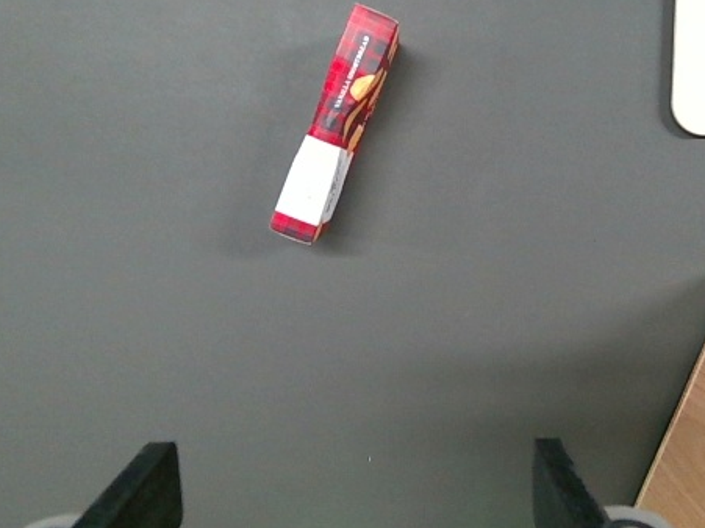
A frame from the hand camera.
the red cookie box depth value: 52.2 cm
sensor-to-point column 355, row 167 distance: 62.6 cm
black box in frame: no
